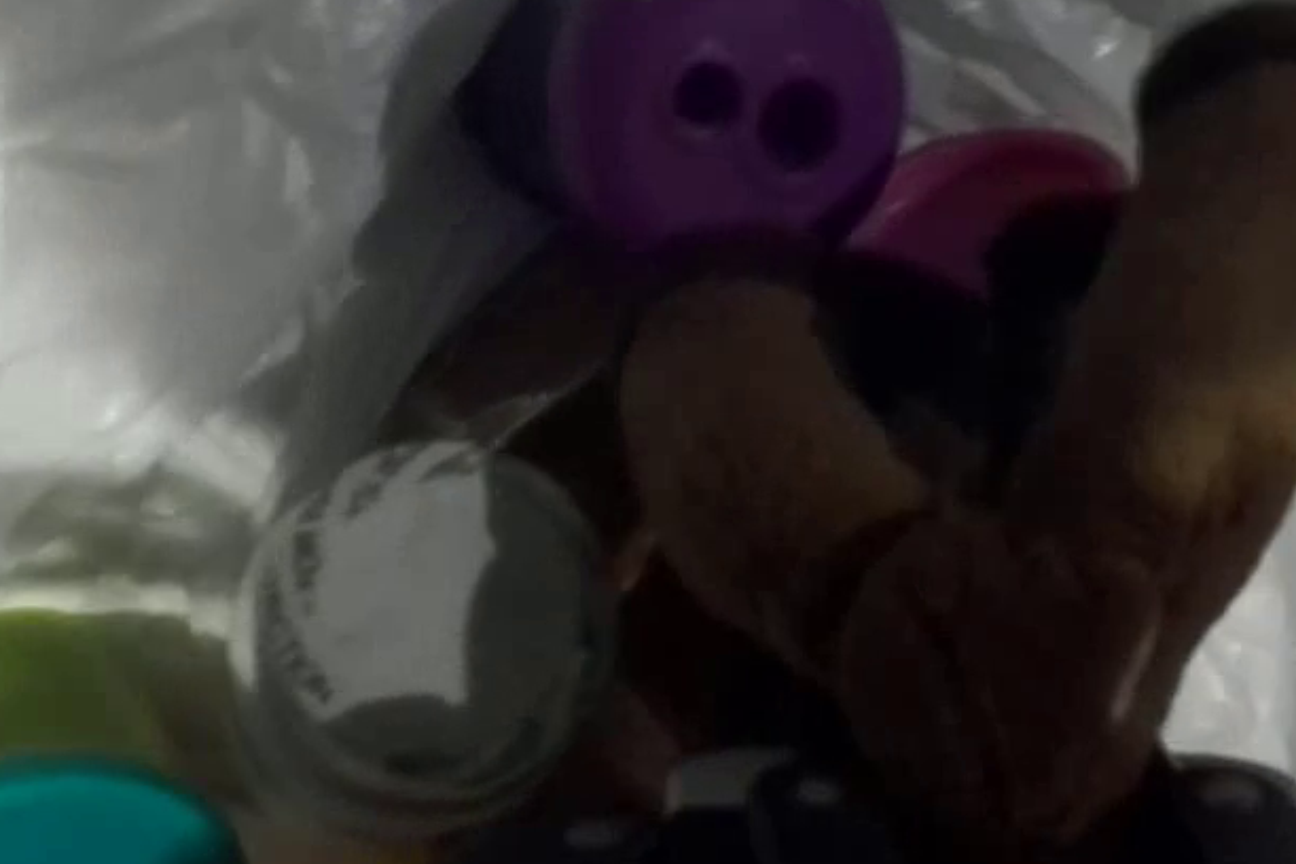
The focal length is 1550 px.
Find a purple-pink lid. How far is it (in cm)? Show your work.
Location: (727, 58)
Edge pixels: (549, 90), (900, 69)
Size in pixels = sqrt((900 - 549)^2 + (90 - 69)^2) = 352 px
True size: about 4.4 cm
Depth = focal length * true size / size in pixels = 1550 * 4.4 / 352 = 19.4 cm
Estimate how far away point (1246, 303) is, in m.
0.128
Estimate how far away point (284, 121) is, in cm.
20.8
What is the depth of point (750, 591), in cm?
14.4
